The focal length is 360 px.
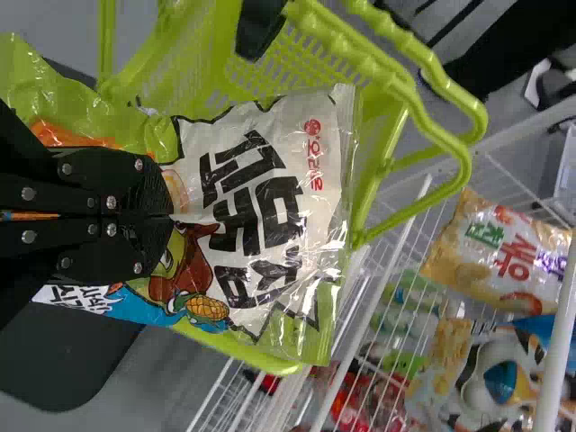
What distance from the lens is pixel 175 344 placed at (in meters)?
1.004

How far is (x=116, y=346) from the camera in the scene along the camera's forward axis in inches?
27.05

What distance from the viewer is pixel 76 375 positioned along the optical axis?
65.0 centimetres

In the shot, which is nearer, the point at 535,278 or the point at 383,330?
the point at 535,278

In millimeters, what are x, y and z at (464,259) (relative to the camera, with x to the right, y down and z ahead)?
(270, 72, 552)

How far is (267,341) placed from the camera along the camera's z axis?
0.182 meters

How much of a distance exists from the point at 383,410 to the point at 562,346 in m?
0.346

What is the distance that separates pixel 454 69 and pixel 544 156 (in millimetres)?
797

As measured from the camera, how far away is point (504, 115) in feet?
6.204

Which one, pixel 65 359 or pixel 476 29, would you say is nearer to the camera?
pixel 65 359

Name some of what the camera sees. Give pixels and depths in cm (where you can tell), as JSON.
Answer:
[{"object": "basket", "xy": [202, 67]}, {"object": "green snack bag", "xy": [270, 193], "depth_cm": 18.1}]

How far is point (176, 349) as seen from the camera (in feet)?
3.283

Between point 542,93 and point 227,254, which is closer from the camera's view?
point 227,254

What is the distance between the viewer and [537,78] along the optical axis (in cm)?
207.6

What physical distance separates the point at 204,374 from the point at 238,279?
96.2 cm

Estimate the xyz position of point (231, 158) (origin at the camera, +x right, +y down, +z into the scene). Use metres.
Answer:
(-0.033, -0.030, 0.192)

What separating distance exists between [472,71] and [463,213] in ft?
4.114

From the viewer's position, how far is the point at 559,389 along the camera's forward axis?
24.6cm
